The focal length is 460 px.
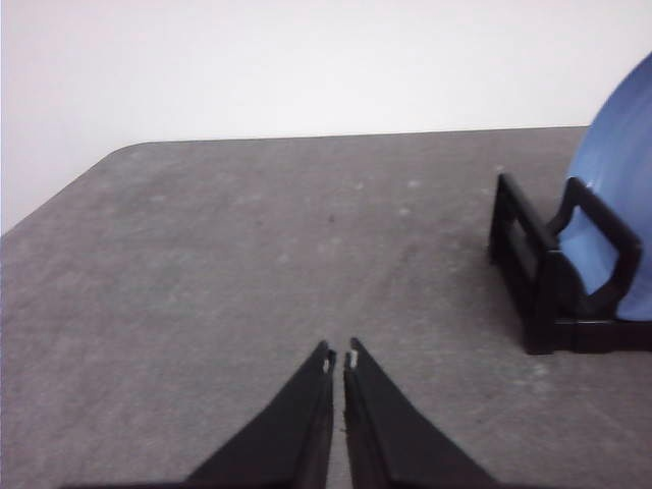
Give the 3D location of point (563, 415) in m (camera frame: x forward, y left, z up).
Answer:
(0.262, -0.127, -0.097)

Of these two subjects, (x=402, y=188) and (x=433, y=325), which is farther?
(x=402, y=188)

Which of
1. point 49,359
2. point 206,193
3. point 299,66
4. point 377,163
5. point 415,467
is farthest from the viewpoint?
point 299,66

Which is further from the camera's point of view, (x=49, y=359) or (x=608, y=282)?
(x=49, y=359)

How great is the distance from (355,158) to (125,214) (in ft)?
0.97

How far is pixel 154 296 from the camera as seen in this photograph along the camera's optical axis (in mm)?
380

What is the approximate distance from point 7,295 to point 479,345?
1.262ft

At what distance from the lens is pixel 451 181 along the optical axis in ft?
1.80

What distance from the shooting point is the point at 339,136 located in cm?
72.4

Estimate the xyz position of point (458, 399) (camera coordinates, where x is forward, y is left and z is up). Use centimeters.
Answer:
(27.5, -7.1, -9.2)

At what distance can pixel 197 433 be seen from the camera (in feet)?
0.87

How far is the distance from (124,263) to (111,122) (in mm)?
389

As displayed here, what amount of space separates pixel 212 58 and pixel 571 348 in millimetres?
599

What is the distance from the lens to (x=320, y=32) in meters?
0.65

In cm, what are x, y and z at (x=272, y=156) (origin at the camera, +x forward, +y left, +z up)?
(66.2, 9.5, 12.5)

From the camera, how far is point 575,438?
25.0cm

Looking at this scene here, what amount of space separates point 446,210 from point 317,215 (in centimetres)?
13.7

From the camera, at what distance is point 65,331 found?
349 millimetres

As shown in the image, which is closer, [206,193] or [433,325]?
[433,325]

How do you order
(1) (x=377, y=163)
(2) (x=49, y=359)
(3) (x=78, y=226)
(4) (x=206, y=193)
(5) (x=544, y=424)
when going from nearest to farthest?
(5) (x=544, y=424)
(2) (x=49, y=359)
(3) (x=78, y=226)
(4) (x=206, y=193)
(1) (x=377, y=163)

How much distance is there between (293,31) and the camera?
2.131ft

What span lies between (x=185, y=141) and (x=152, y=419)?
55.2 centimetres

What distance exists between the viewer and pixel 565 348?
0.30 meters
